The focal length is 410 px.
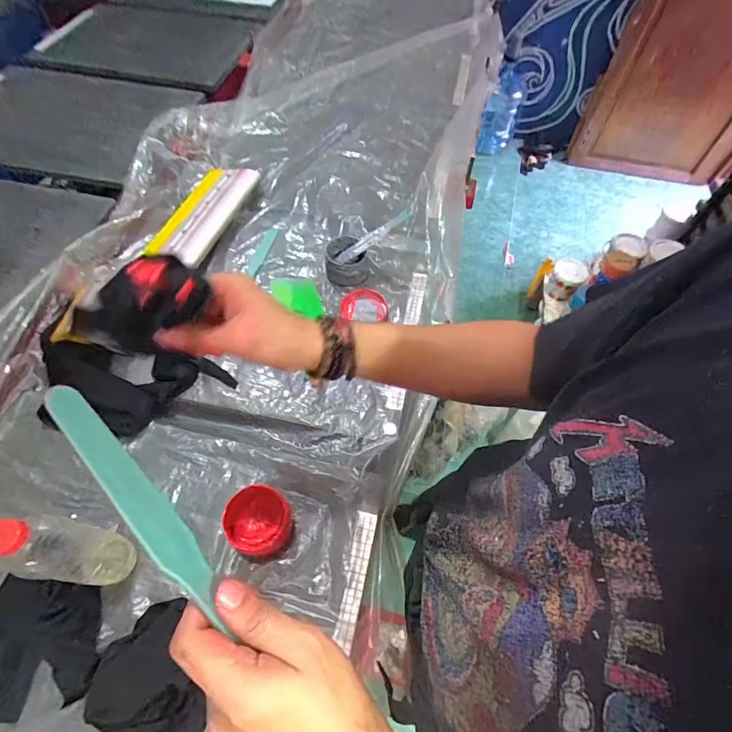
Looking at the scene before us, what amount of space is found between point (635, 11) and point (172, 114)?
2.089 metres

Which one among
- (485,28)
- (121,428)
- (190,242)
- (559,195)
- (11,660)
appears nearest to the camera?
(11,660)

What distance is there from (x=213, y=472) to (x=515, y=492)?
20.12 inches

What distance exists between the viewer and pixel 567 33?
203.3cm

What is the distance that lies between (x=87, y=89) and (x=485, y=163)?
2.047m

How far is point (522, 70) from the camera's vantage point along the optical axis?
7.429 feet

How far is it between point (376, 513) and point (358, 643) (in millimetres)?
167

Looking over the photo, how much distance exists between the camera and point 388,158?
3.616 ft

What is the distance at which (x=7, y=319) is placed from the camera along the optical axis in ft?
2.603

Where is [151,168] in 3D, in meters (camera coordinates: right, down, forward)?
(-0.547, -0.502, 1.049)

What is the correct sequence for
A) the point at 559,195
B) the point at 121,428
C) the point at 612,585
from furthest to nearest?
the point at 559,195 > the point at 121,428 > the point at 612,585

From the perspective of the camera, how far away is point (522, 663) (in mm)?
227

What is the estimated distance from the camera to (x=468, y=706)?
275mm

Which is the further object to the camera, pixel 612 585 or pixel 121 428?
pixel 121 428

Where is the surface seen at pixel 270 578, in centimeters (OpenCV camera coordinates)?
(-13.3, 29.6, 57.5)

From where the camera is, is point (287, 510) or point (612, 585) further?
point (287, 510)

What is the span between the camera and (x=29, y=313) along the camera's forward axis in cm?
77.3

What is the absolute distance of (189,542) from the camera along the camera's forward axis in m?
0.245

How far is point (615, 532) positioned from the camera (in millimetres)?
201

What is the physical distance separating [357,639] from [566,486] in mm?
443

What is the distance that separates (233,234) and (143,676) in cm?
82.8

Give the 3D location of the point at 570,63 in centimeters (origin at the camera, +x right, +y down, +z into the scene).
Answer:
(109.3, -161.8, 220.5)

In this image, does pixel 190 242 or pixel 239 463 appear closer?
pixel 239 463
